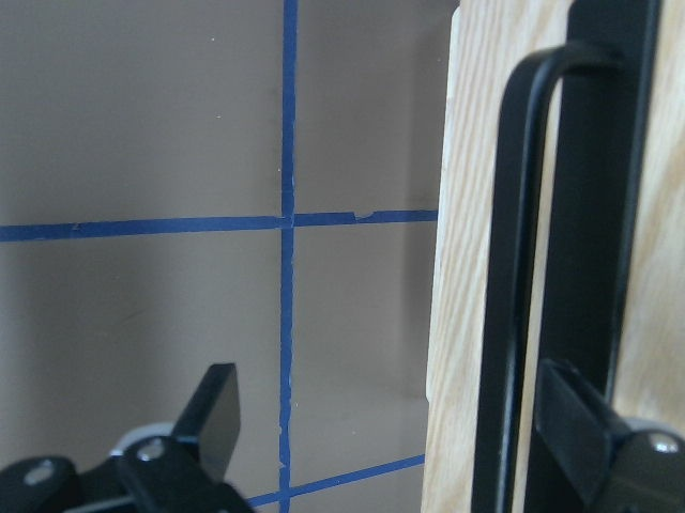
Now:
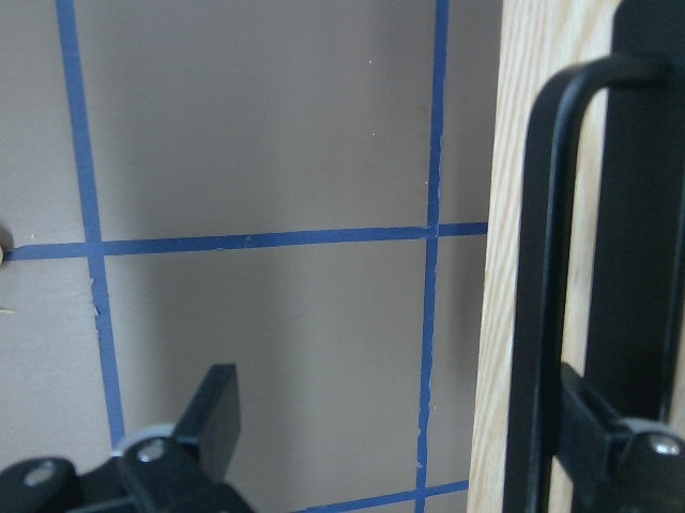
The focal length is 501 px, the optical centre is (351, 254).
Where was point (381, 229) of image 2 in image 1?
[231, 218]
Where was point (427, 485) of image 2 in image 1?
[291, 485]
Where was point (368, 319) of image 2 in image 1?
[220, 314]
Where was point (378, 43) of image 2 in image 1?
[220, 18]
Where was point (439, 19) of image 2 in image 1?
out of view
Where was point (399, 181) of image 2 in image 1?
[249, 167]
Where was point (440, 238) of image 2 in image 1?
[296, 229]
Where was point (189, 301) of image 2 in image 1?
[4, 298]
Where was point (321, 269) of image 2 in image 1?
[164, 261]
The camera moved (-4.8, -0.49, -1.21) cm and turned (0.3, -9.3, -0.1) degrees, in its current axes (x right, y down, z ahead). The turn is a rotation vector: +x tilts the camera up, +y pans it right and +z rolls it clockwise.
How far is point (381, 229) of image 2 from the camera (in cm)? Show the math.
Same point in image 1: (231, 218)
Lens distortion: small
Without the rotation = (231, 218) rotated by (-0.3, 9.3, 0.1) degrees = (315, 221)
Disparity in x = 315 - 381 = -66 px
Pixels from centre = 315 - 351 = -36 px
Depth = (focal length × move right - pixels from centre × move ahead) / disparity = (501 × (-4.8) - (-36) × (-1.21)) / (-66) = (-2404.8 - 43.56) / (-66) = -2448.36 / (-66) = 37.1 cm
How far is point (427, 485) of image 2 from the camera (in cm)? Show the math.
Same point in image 1: (291, 485)
Lens distortion: small
Without the rotation = (291, 485) rotated by (-0.3, 9.3, 0.1) degrees = (372, 487)
Disparity in x = 372 - 427 = -55 px
Pixels from centre = 372 - 351 = 21 px
Depth = (focal length × move right - pixels from centre × move ahead) / disparity = (501 × (-4.8) - 21 × (-1.21)) / (-55) = (-2404.8 - (-25.41)) / (-55) = -2379.39 / (-55) = 43.3 cm
